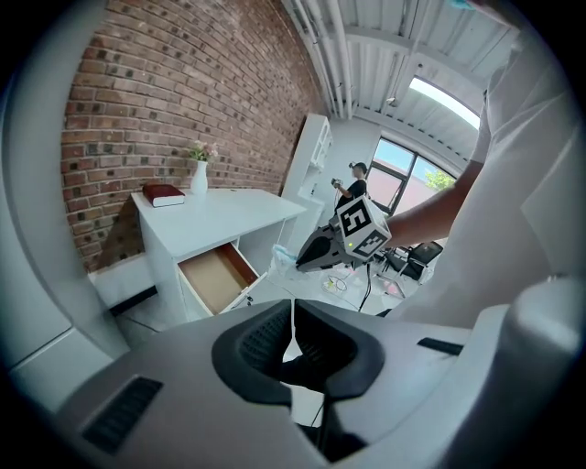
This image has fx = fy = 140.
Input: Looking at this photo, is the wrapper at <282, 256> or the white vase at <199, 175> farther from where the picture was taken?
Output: Of the pair the wrapper at <282, 256> and the white vase at <199, 175>, the one farther out is the white vase.
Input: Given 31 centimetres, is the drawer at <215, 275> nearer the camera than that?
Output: no
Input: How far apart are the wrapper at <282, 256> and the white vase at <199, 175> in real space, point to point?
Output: Straight-line distance, the wrapper at <282, 256> to the white vase at <199, 175>: 82.3 centimetres.
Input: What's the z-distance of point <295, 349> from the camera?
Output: From the lens, point <295, 349> is about 91.5 centimetres away.
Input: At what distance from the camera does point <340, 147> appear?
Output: The scene depth at point <340, 147> is 309.3 centimetres.
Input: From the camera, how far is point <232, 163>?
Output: The distance from the camera to point <232, 163> comes out to 115.7 centimetres.
